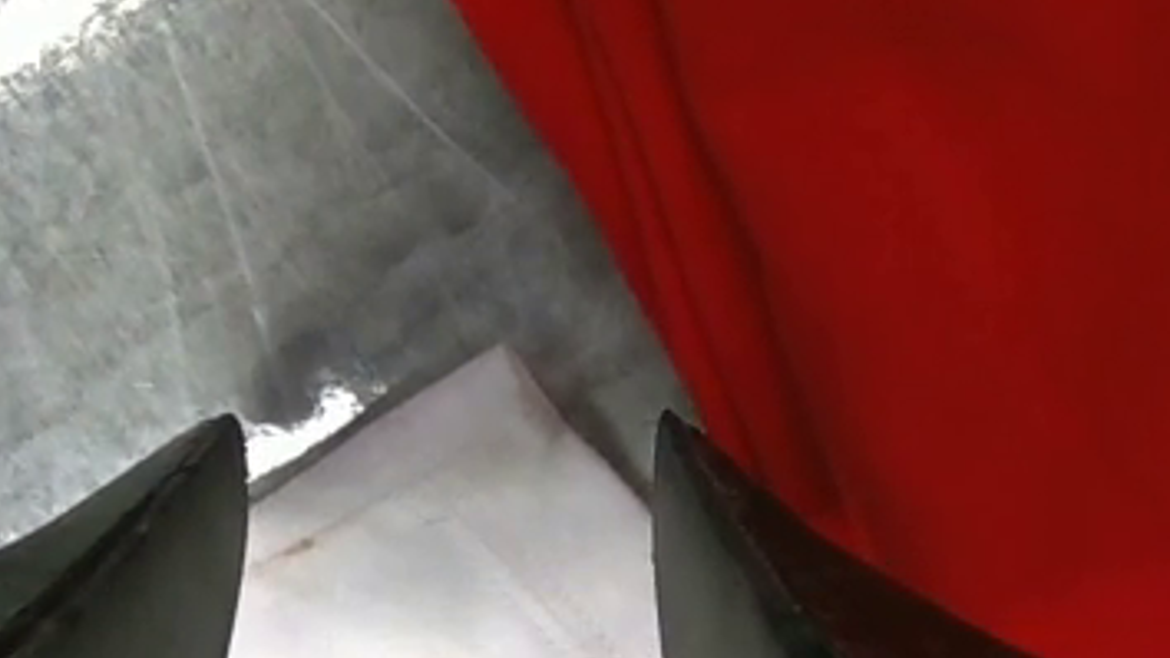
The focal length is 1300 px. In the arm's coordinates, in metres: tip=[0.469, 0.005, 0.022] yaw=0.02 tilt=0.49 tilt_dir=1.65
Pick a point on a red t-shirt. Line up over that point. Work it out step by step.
Red t-shirt: at (993, 4)
Going straight down, the gripper lands at: (448, 420)
Gap right in the picture ≈ 0.052 m
Gap up in the picture ≈ 0.053 m
Picture right, in the arm's axes = (cos(yaw), sin(yaw)) = (cos(0.02), sin(0.02)) = (1.000, 0.020)
Picture up, in the arm's axes = (-sin(yaw), cos(yaw)) = (-0.020, 1.000)
Move = gap right · picture right + gap up · picture up = 0.052 · (1.000, 0.020) + 0.053 · (-0.020, 1.000) = (0.051, 0.054) m
New position = tip + move = (0.469, 0.005) + (0.051, 0.054) = (0.520, 0.059) m
Distance to move = √(0.051² + 0.054²) = 0.074 m
Already lined up (within 0.02 m)? 0.074 ≥ 0.02, so no
